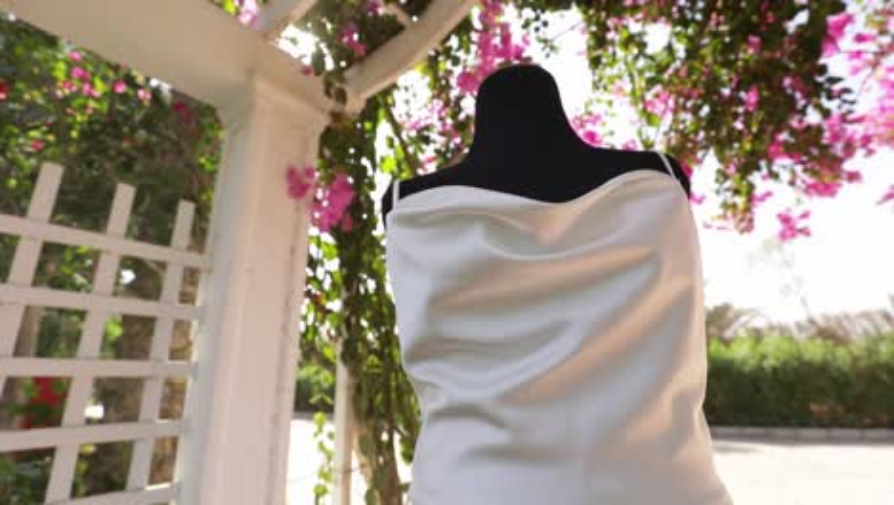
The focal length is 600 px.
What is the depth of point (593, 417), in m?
0.552
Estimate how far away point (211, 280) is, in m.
1.134
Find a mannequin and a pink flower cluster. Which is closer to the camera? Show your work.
Mannequin: pixel (532, 148), depth ~ 67.9 cm
Pink flower cluster: pixel (329, 197), depth ~ 121.3 cm
Depths: 67.9 < 121.3
Answer: mannequin
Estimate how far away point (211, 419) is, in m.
1.030
